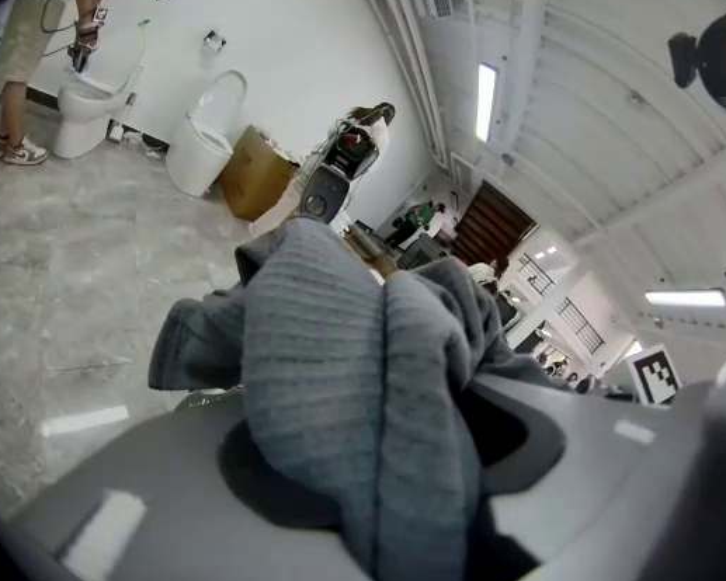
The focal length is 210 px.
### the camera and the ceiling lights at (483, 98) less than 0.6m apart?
No.

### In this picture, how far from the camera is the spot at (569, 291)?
Depth: 2.40m.

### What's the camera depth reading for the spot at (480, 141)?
The depth is 2.53m.

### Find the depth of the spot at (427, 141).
About 3.35m.

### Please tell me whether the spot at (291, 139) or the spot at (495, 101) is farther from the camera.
The farther one is the spot at (291, 139).

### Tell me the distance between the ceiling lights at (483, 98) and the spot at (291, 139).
About 2.14m.

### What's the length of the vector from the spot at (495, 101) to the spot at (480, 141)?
I'd say 1.34m.

